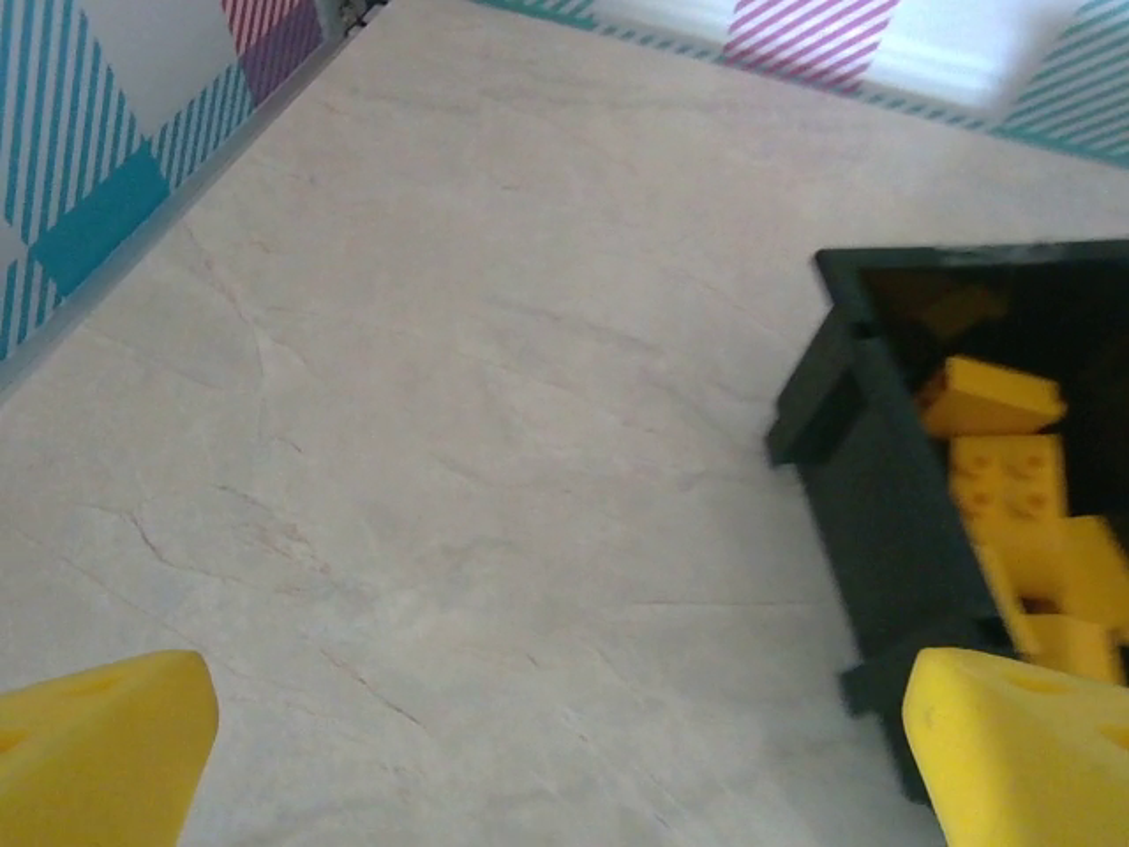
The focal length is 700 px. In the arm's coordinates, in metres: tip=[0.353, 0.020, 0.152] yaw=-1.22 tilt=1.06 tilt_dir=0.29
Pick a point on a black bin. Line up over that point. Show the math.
Black bin: at (874, 530)
Going straight down, the gripper lands at: (516, 801)
Error right in the image: about 0.106 m
Error up in the image: about 0.068 m
Image right, in the arm's axes = (cos(yaw), sin(yaw)) = (cos(-1.22), sin(-1.22)) = (0.344, -0.939)
Image up, in the arm's axes = (-sin(yaw), cos(yaw)) = (0.939, 0.344)
Move = error right * image right + error up * image up = 0.106 * (0.344, -0.939) + 0.068 * (0.939, 0.344) = (0.100, -0.076) m
New position = tip + move = (0.353, 0.020) + (0.100, -0.076) = (0.453, -0.056) m
Length of the move = sqrt(0.100^2 + (-0.076)^2) = 0.126 m
Already lined up (within 0.02 m)? 0.126 >= 0.02, so no
